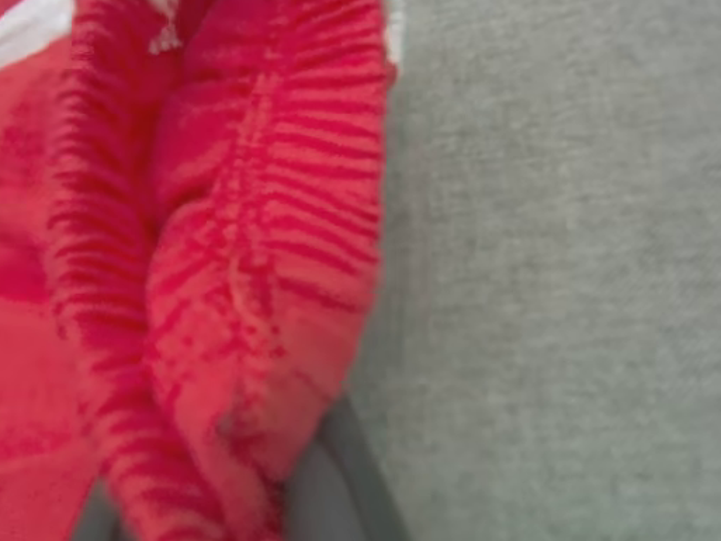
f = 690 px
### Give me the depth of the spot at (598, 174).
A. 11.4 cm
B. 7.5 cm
A

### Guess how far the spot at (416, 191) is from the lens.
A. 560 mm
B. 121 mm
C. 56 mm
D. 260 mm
B

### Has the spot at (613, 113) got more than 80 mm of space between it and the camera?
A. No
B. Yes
B

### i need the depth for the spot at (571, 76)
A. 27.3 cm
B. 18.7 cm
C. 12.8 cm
C

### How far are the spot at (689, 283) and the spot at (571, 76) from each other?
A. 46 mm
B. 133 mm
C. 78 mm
A

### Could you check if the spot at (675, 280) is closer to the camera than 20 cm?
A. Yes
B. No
A

